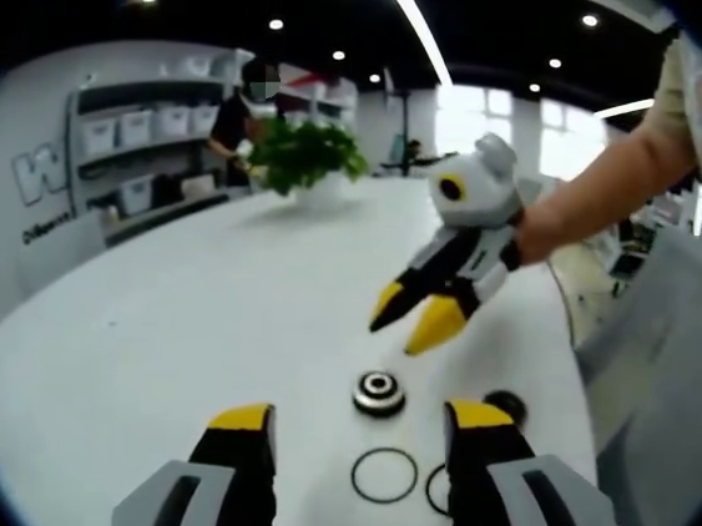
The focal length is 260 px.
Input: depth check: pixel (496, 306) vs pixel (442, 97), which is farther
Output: pixel (442, 97)
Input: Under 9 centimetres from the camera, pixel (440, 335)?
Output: no
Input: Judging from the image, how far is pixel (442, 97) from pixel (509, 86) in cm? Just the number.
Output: 130
